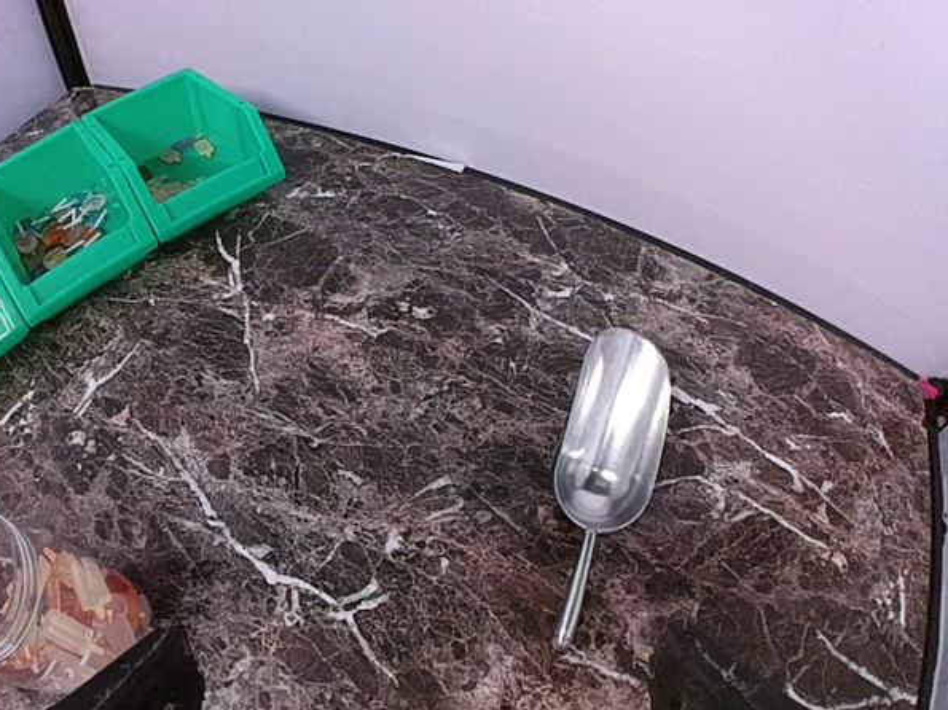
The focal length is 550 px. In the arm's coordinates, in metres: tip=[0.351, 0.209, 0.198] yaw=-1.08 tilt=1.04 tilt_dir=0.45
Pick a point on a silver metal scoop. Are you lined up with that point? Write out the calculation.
Silver metal scoop: pixel (609, 457)
Where the gripper would land if lowered vertically: (405, 690)
Offset right in the picture: about 0.106 m
Offset up in the picture: about 0.111 m
Picture right, in the arm's axes = (cos(yaw), sin(yaw)) = (cos(-1.08), sin(-1.08)) = (0.471, -0.882)
Picture up, in the arm's axes = (-sin(yaw), cos(yaw)) = (0.882, 0.471)
Move = offset right * picture right + offset up * picture up = 0.106 * (0.471, -0.882) + 0.111 * (0.882, 0.471) = (0.148, -0.041) m
New position = tip + move = (0.351, 0.209) + (0.148, -0.041) = (0.499, 0.168) m
Length of the move = sqrt(0.148^2 + (-0.041)^2) = 0.154 m
Lined up (within 0.02 m)? 0.154 >= 0.02, so no
